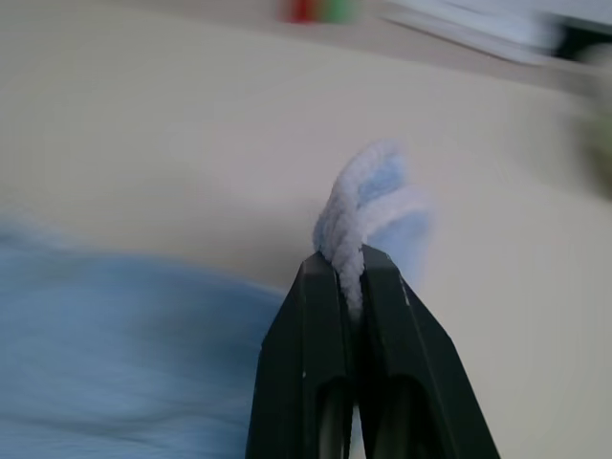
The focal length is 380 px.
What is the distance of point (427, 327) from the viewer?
2.57 inches

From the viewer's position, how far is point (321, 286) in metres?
0.070

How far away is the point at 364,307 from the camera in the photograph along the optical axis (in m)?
0.068

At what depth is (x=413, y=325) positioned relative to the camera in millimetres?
63

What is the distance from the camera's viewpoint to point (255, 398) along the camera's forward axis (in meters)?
0.058

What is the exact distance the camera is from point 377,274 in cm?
7.2

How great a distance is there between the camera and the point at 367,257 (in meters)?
0.077

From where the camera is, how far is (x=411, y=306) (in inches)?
2.66
